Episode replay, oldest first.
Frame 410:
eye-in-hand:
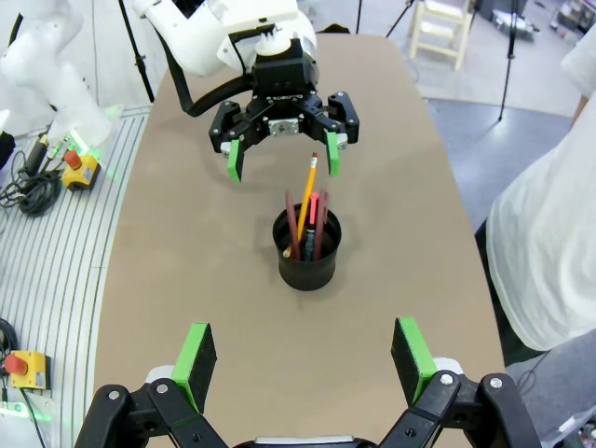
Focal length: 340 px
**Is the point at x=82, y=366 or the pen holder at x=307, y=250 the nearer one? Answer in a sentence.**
The pen holder at x=307, y=250 is nearer.

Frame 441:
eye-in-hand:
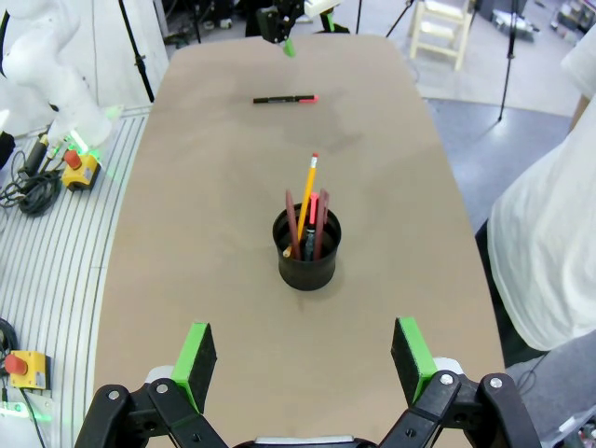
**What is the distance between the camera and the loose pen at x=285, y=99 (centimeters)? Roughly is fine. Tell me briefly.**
Looks like 66 centimeters.

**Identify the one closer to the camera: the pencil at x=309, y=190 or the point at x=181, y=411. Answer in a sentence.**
It looks like the point at x=181, y=411 is nearer.

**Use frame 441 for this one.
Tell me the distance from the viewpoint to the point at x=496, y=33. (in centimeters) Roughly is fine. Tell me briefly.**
266 centimeters.

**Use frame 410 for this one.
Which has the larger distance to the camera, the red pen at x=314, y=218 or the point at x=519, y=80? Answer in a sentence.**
I'd go with the point at x=519, y=80.

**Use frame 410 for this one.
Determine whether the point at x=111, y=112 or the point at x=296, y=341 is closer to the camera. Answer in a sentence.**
It looks like the point at x=296, y=341 is nearer.

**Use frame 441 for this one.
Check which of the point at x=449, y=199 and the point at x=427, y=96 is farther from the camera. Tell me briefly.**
Probably the point at x=427, y=96.

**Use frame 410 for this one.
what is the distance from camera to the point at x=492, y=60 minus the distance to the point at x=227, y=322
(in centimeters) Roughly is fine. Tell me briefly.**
Around 189 centimeters deeper.

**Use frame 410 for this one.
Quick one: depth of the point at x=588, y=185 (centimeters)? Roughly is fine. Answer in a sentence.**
I'd say 34 centimeters.

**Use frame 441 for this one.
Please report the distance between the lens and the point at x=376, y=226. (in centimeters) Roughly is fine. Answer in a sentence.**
That's 52 centimeters.

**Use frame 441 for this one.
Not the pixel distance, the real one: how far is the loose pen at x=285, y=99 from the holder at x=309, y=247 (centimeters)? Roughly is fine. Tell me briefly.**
38 centimeters or so.

